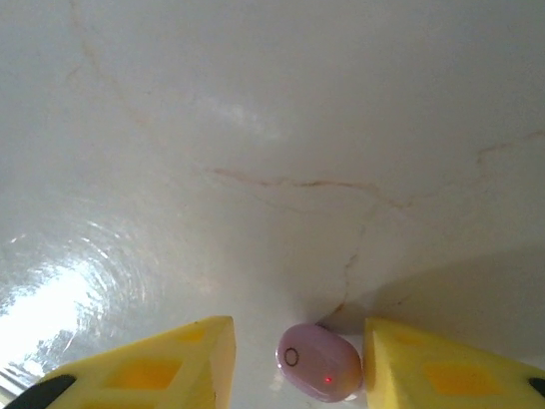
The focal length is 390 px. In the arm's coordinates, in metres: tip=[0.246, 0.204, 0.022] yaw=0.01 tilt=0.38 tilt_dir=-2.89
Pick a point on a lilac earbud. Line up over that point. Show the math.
Lilac earbud: at (320, 363)
Where the gripper would land: (300, 331)
Error right in the picture ≈ 0.006 m
Error up in the picture ≈ -0.006 m
Picture right, in the arm's axes = (cos(yaw), sin(yaw)) = (cos(0.01), sin(0.01)) = (1.000, 0.010)
Picture up, in the arm's axes = (-sin(yaw), cos(yaw)) = (-0.010, 1.000)
Move = error right × picture right + error up × picture up = 0.006 × (1.000, 0.010) + (-0.006) × (-0.010, 1.000) = (0.006, -0.006) m
Goal = tip + move = (0.246, 0.204) + (0.006, -0.006) = (0.252, 0.198) m
Length of the move = √(0.006² + (-0.006)²) = 0.008 m
Lined up already (within 0.02 m)? 0.008 < 0.02, so yes
